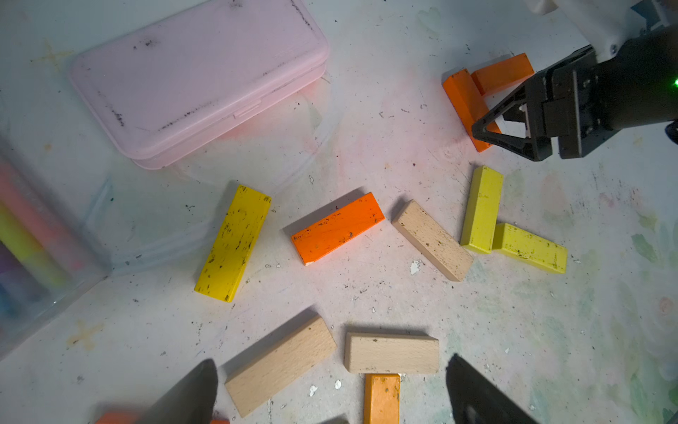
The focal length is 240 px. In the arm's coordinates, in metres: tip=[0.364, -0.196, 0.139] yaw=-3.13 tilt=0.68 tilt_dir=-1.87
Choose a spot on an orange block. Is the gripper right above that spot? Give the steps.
Orange block: at (316, 240)
Where the gripper would land: (298, 310)
Offset right in the picture ≈ 0.013 m
Offset up in the picture ≈ 0.058 m
Picture right, in the arm's axes = (cos(yaw), sin(yaw)) = (cos(-3.13), sin(-3.13)) = (-1.000, -0.012)
Picture up, in the arm's axes = (-sin(yaw), cos(yaw)) = (0.012, -1.000)
Move = offset right × picture right + offset up × picture up = 0.013 × (-1.000, -0.012) + 0.058 × (0.012, -1.000) = (-0.012, -0.058) m
Target = tip + move = (0.364, -0.196) + (-0.012, -0.058) = (0.352, -0.254) m
Distance to move = √((-0.012)² + (-0.058)²) = 0.059 m
Lined up (within 0.02 m)? 0.059 ≥ 0.02, so no
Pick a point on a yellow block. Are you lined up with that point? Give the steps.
Yellow block: at (222, 272)
Where the gripper would land: (298, 310)
Offset right in the picture ≈ -0.063 m
Offset up in the picture ≈ 0.033 m
Picture right, in the arm's axes = (cos(yaw), sin(yaw)) = (cos(-3.13), sin(-3.13)) = (-1.000, -0.012)
Picture up, in the arm's axes = (-sin(yaw), cos(yaw)) = (0.012, -1.000)
Move = offset right × picture right + offset up × picture up = -0.063 × (-1.000, -0.012) + 0.033 × (0.012, -1.000) = (0.063, -0.032) m
Target = tip + move = (0.364, -0.196) + (0.063, -0.032) = (0.427, -0.228) m
Distance to move = √(0.063² + (-0.032)²) = 0.071 m
Lined up (within 0.02 m)? 0.071 ≥ 0.02, so no
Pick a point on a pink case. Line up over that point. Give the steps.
Pink case: at (168, 86)
Where the gripper would land: (298, 310)
Offset right in the picture ≈ -0.108 m
Offset up in the picture ≈ 0.167 m
Picture right, in the arm's axes = (cos(yaw), sin(yaw)) = (cos(-3.13), sin(-3.13)) = (-1.000, -0.012)
Picture up, in the arm's axes = (-sin(yaw), cos(yaw)) = (0.012, -1.000)
Move = offset right × picture right + offset up × picture up = -0.108 × (-1.000, -0.012) + 0.167 × (0.012, -1.000) = (0.110, -0.166) m
Target = tip + move = (0.364, -0.196) + (0.110, -0.166) = (0.474, -0.362) m
Distance to move = √(0.110² + (-0.166)²) = 0.199 m
Lined up before the move (within 0.02 m)? 0.199 ≥ 0.02, so no
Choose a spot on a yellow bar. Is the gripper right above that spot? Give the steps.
Yellow bar: at (488, 180)
Where the gripper would land: (298, 310)
Offset right in the picture ≈ 0.205 m
Offset up in the picture ≈ 0.125 m
Picture right, in the arm's axes = (cos(yaw), sin(yaw)) = (cos(-3.13), sin(-3.13)) = (-1.000, -0.012)
Picture up, in the arm's axes = (-sin(yaw), cos(yaw)) = (0.012, -1.000)
Move = offset right × picture right + offset up × picture up = 0.205 × (-1.000, -0.012) + 0.125 × (0.012, -1.000) = (-0.203, -0.127) m
Target = tip + move = (0.364, -0.196) + (-0.203, -0.127) = (0.161, -0.323) m
Distance to move = √((-0.203)² + (-0.127)²) = 0.239 m
Lined up (within 0.02 m)? 0.239 ≥ 0.02, so no
